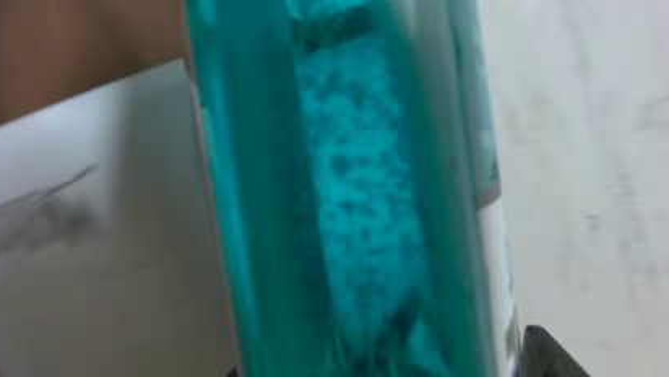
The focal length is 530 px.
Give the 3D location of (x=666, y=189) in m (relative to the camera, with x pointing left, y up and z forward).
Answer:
(-0.127, 0.000, 0.189)

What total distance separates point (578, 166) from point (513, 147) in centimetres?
2.7

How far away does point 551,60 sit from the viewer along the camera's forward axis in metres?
0.20

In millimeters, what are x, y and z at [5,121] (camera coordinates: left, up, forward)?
(85, 18, 146)

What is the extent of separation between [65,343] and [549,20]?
186mm

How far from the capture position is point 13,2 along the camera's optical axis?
15.6 centimetres

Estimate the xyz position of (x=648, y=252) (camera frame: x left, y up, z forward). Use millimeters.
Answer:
(-125, -26, 197)

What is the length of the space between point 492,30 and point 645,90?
6.2 cm

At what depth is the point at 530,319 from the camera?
22.4 centimetres

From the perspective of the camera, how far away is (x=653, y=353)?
206 mm

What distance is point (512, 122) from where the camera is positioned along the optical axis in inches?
8.15

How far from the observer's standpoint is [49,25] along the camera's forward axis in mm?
164

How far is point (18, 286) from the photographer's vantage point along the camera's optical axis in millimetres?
127

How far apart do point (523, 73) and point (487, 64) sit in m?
0.01

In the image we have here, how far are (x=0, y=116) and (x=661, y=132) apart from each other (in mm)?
212

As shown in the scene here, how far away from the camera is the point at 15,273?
12.7cm

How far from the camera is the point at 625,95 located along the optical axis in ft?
0.61
